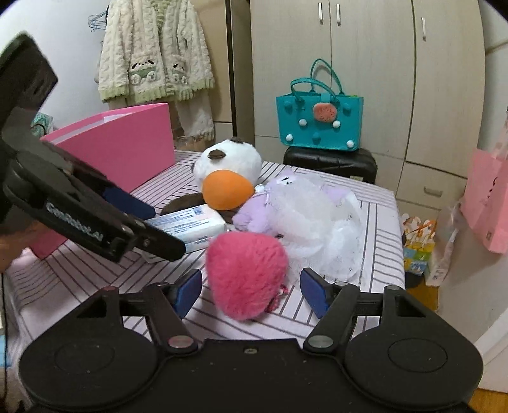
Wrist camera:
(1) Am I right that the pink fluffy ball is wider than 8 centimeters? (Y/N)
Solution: N.
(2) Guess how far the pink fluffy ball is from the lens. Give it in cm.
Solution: About 13.0 centimeters.
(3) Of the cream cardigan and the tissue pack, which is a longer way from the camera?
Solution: The cream cardigan.
